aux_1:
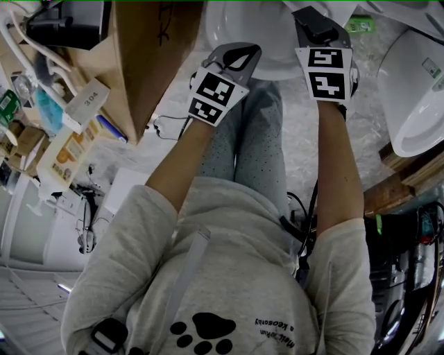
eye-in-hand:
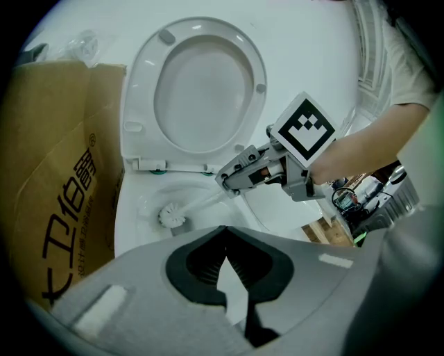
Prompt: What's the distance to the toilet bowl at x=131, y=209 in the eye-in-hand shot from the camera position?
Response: Looks like 18.1 cm.

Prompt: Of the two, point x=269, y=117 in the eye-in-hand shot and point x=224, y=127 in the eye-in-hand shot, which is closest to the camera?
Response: Point x=224, y=127 in the eye-in-hand shot is nearer the lens.

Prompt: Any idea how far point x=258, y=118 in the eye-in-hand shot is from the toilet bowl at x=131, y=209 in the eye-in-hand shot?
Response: About 42.6 cm apart.

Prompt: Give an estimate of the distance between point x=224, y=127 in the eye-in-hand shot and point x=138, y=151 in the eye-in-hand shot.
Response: Just about 23.6 cm.

